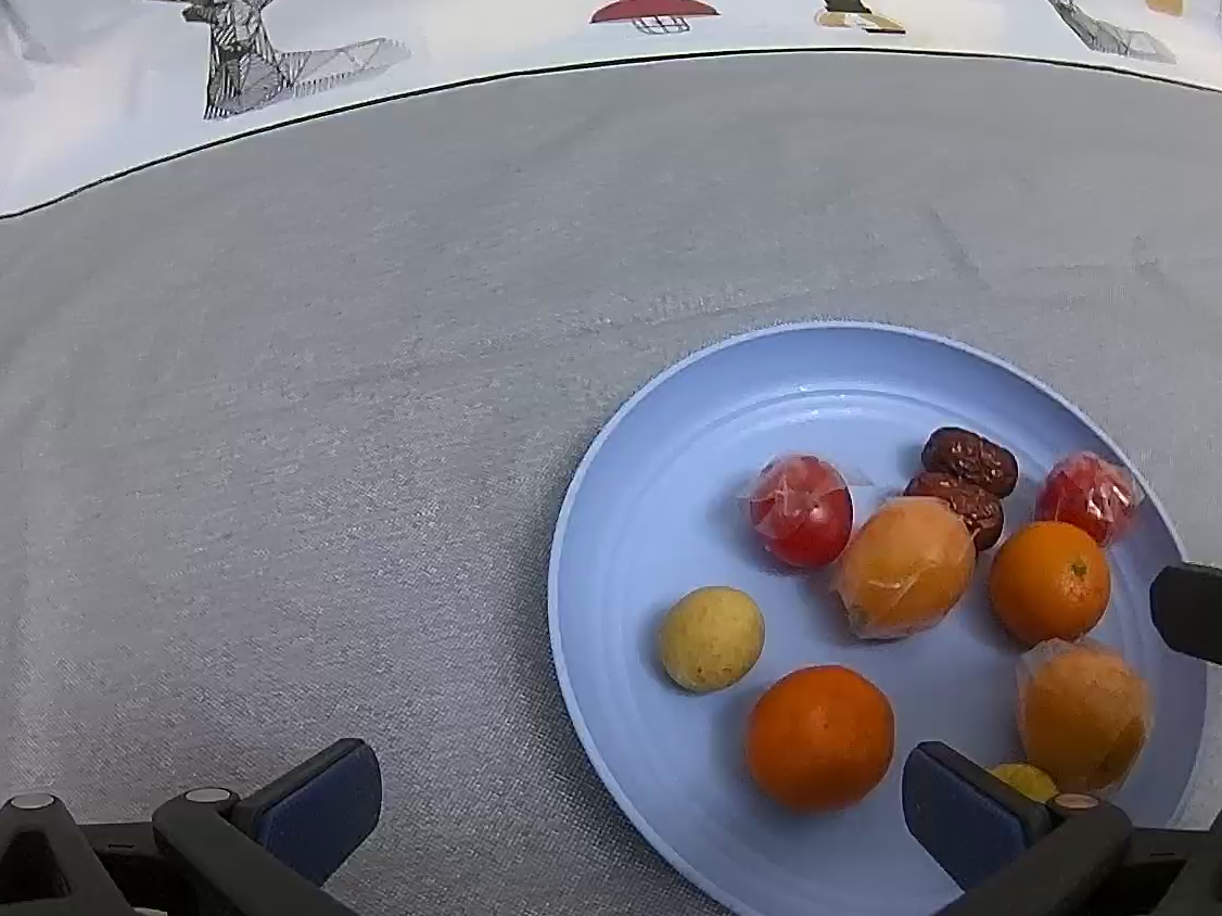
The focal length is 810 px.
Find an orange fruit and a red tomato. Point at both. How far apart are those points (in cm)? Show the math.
Orange fruit: pixel (818, 746), depth ≈ 18.2 cm
Red tomato: pixel (800, 500), depth ≈ 22.2 cm
Difference in the image plane ≈ 5.9 cm
Depth difference = 22.2 - 18.2 = 4.0 cm
Distance = sqrt(difference in the image plane^2 + depth difference^2) = sqrt(5.9^2 + 4.0^2) = 7.1 cm
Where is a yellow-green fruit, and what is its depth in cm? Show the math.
Location: (710, 638)
Opposite edges: (671, 678), (750, 599)
Span in pixels = sqrt((750 - 671)^2 + (678 - 599)^2) = 112 px
Actual span ≈ 2.9 cm
Distance = focal length * actual span / span in pixels = 810 * 2.9 / 112 = 21.0 cm
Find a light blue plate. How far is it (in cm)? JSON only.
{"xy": [649, 525], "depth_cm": 23.5}
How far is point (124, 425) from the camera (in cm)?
25.5
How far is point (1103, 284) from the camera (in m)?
0.32
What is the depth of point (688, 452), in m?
0.24
